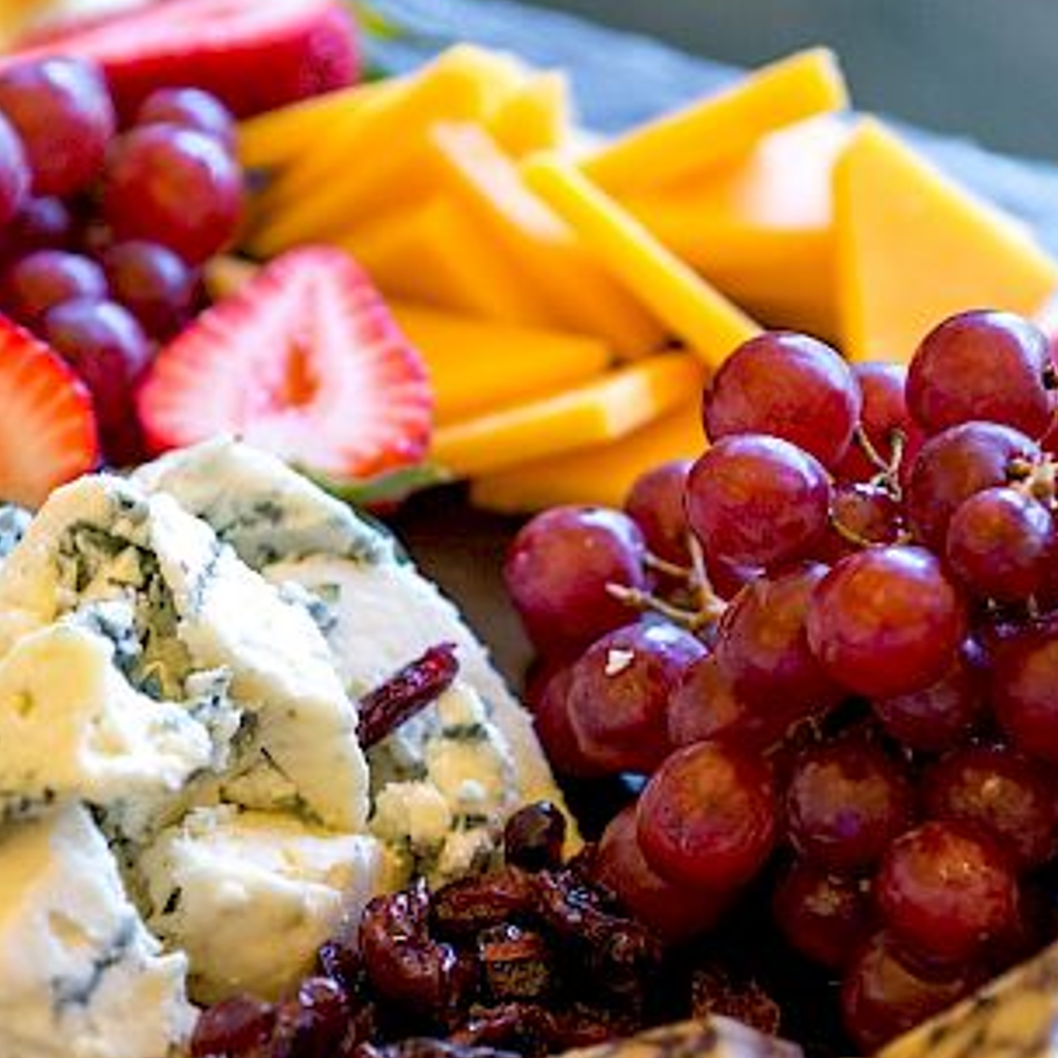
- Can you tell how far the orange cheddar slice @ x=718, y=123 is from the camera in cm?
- 51.8 centimetres.
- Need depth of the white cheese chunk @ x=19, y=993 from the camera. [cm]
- 36.5 centimetres.
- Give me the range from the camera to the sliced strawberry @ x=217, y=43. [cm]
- 54.7 centimetres.
